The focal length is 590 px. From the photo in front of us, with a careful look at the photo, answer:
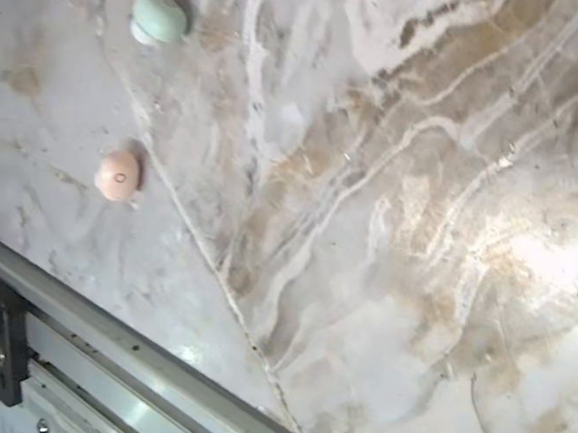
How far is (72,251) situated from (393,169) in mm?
223

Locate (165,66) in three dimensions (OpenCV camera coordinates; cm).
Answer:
(-4.8, -6.0, 27.1)

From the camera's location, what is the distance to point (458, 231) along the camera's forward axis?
0.178 metres

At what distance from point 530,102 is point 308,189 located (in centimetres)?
9.5

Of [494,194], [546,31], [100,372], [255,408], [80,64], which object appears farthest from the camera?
[100,372]

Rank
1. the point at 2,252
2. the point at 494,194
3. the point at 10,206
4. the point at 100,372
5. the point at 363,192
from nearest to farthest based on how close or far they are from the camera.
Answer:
the point at 494,194 → the point at 363,192 → the point at 100,372 → the point at 10,206 → the point at 2,252

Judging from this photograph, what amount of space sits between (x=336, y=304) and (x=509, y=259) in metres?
0.076

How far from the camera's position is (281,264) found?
0.243 m

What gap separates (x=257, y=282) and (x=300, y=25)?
10.0cm

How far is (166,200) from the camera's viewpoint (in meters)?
0.290

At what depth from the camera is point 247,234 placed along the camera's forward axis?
254 millimetres

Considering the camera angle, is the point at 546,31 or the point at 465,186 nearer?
the point at 546,31

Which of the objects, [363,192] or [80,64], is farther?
[80,64]

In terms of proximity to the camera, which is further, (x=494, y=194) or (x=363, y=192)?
(x=363, y=192)

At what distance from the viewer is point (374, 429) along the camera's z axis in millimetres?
224

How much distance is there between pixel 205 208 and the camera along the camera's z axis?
27.1 cm

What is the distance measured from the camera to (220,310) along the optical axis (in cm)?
27.9

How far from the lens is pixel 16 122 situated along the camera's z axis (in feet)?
1.245

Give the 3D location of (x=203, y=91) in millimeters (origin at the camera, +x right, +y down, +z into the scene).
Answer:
(-31, -48, 255)

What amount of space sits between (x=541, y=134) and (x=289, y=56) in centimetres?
10.0

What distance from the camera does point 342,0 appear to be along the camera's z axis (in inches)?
7.60

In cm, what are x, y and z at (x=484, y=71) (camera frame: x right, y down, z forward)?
(5.5, -3.9, 15.9)

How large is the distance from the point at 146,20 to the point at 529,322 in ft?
0.588
